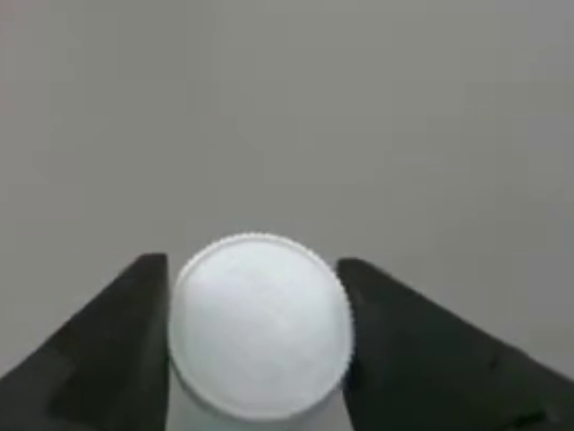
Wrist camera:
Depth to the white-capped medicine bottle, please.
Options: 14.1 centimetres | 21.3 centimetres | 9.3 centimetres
9.3 centimetres
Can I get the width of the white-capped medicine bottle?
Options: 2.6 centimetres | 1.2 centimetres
2.6 centimetres
